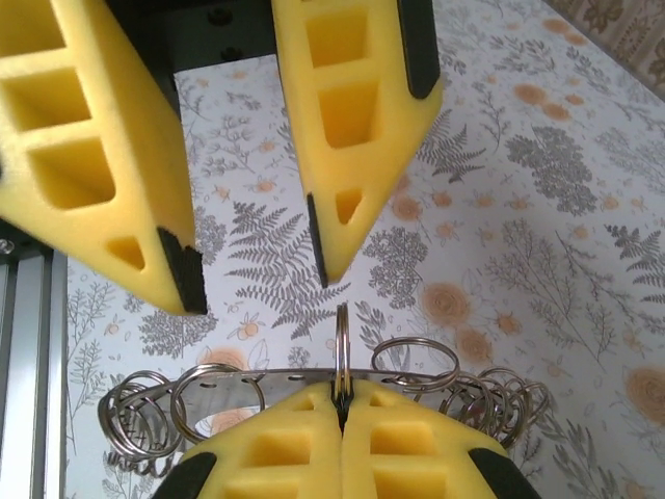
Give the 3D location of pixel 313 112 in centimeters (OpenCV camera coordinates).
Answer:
(-0.4, -2.3, 6.7)

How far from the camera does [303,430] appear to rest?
2.74 inches

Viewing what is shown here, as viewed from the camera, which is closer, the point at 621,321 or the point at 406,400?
the point at 406,400

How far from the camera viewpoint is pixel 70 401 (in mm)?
302

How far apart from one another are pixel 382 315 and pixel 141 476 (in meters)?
0.212

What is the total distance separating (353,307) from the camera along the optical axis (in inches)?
13.73

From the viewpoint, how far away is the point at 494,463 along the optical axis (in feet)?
0.192

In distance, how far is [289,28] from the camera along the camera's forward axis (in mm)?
65

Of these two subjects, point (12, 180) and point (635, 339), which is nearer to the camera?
point (12, 180)

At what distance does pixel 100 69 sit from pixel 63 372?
13.14 inches

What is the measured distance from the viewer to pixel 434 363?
0.323 metres

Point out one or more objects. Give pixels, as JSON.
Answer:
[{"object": "flat silver strip", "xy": [276, 381]}, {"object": "keyring", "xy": [341, 332]}]

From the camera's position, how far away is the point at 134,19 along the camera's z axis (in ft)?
0.302

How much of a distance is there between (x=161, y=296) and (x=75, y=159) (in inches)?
1.05

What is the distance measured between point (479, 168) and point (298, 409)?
412 mm

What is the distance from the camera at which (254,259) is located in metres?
0.372

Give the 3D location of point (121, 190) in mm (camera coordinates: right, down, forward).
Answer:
(-35, -9, 65)

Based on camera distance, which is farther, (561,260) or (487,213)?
(487,213)
